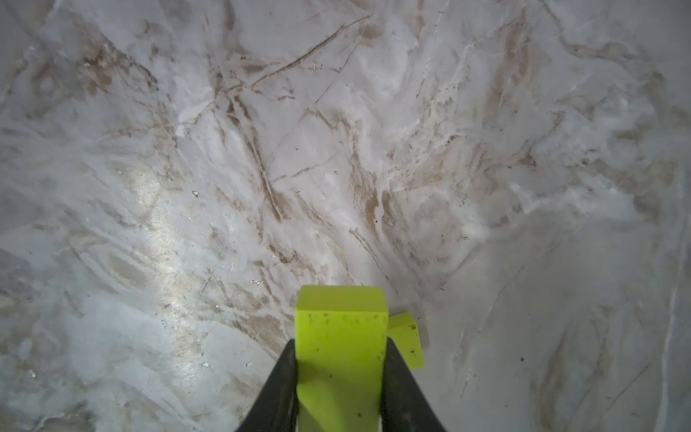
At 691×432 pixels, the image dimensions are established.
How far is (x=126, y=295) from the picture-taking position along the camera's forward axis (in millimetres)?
151

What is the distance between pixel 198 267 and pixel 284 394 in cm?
11.5

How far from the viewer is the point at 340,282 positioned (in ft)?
0.539

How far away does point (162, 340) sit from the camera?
15.4cm

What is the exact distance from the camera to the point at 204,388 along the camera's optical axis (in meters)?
0.158

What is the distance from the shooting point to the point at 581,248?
0.594ft

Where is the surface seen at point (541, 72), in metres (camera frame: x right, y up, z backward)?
(0.143, 0.094, -0.172)

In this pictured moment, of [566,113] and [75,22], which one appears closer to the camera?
[75,22]

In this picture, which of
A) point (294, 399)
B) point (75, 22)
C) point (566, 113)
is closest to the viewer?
point (294, 399)

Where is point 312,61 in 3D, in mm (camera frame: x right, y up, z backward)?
(-18, 92, -157)

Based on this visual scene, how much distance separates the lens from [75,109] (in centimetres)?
14.4

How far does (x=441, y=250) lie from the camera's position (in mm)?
171

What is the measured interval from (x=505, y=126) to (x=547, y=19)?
7.7cm

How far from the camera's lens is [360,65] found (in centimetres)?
16.0

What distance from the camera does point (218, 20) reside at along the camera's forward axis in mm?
151

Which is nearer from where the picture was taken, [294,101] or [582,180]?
[294,101]

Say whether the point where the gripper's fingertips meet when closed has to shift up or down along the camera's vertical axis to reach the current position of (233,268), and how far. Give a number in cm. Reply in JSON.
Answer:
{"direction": "up", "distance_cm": 1.8}

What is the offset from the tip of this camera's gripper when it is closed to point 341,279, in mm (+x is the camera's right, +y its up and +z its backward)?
(0, 9, -69)

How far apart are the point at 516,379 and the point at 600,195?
0.468 feet

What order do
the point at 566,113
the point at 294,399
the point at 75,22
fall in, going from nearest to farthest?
the point at 294,399, the point at 75,22, the point at 566,113

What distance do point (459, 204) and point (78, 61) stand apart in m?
0.252

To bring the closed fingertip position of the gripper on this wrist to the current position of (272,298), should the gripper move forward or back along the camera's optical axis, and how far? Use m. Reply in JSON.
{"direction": "forward", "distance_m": 0.065}

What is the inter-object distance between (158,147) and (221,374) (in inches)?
5.56

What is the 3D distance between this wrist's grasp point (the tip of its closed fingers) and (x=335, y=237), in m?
0.077

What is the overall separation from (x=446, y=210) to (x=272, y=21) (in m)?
0.163

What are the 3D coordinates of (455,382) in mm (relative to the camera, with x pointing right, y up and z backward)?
(84, -114, -176)
